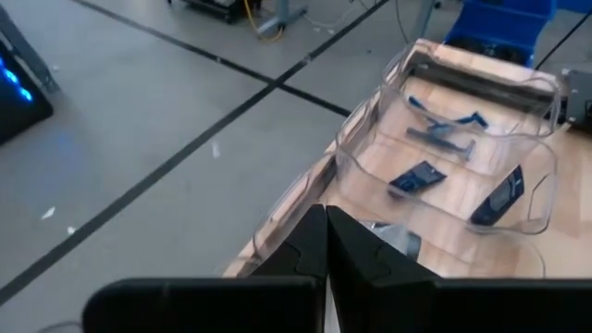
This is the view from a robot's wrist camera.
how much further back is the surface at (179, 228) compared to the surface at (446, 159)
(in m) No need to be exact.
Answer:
Roughly 0.9m
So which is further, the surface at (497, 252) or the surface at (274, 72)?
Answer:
The surface at (274, 72)
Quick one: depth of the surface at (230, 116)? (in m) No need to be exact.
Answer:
Roughly 1.9m
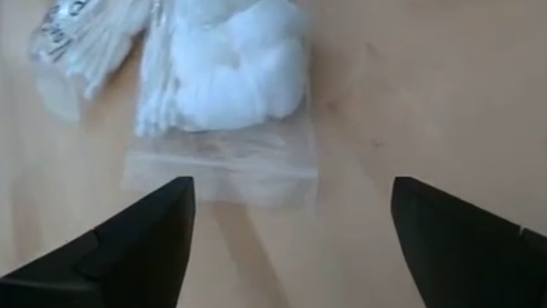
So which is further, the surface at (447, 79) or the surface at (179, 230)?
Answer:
The surface at (447, 79)
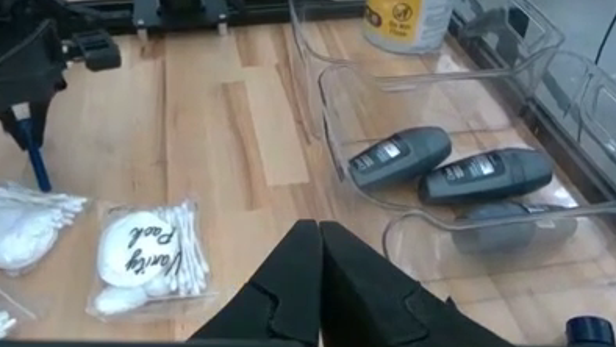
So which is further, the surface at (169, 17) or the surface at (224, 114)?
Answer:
The surface at (169, 17)
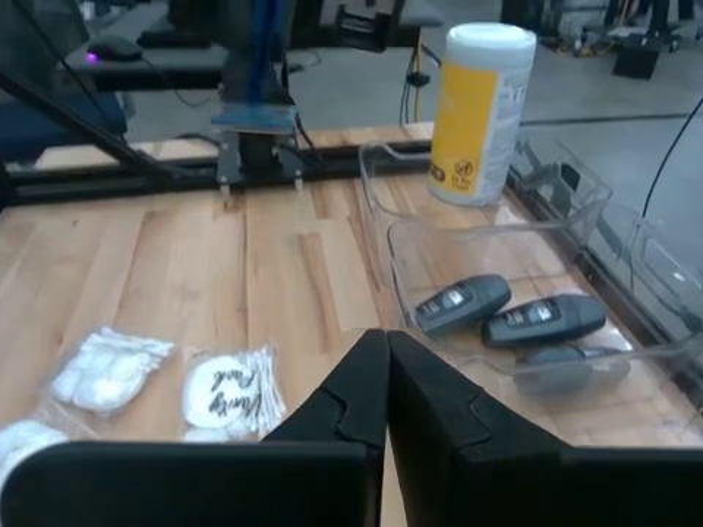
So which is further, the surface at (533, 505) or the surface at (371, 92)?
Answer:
The surface at (371, 92)
